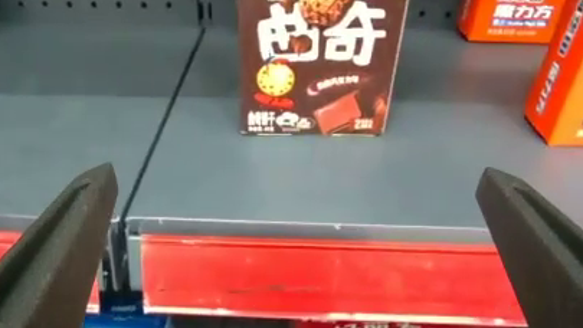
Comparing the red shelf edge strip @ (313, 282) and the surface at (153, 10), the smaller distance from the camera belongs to the red shelf edge strip @ (313, 282).
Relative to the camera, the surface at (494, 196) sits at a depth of 11.8 cm.
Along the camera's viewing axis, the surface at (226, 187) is 25.8 cm out.
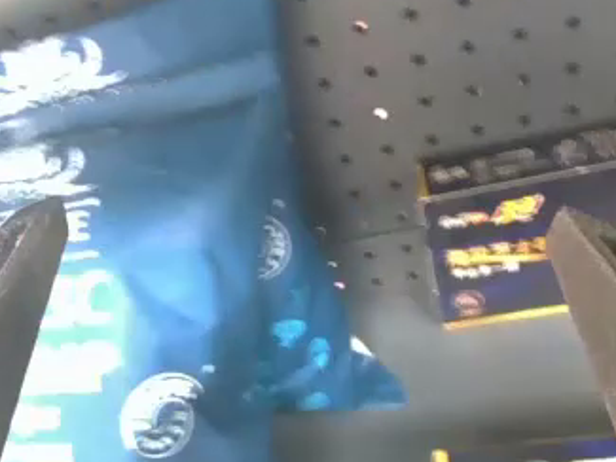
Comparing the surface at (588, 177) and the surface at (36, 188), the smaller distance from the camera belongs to the surface at (36, 188).
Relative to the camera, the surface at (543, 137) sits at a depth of 35.9 cm.
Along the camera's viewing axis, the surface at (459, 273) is 37.5 cm out.
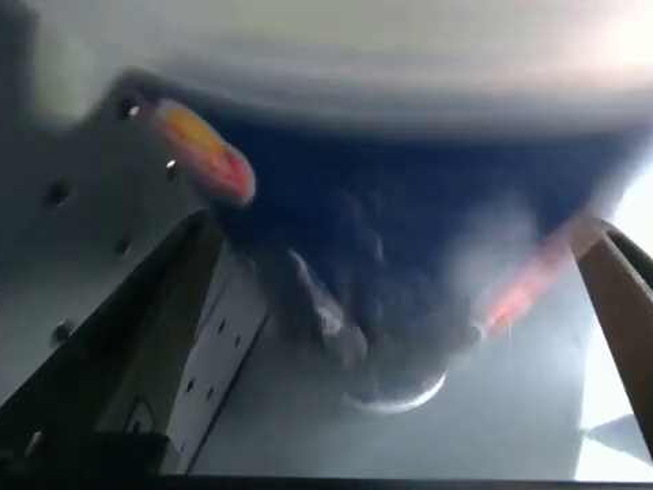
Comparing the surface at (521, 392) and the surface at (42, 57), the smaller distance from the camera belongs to the surface at (42, 57).
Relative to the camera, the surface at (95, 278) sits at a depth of 11.4 cm.
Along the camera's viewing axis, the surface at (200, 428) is 19.7 cm out.
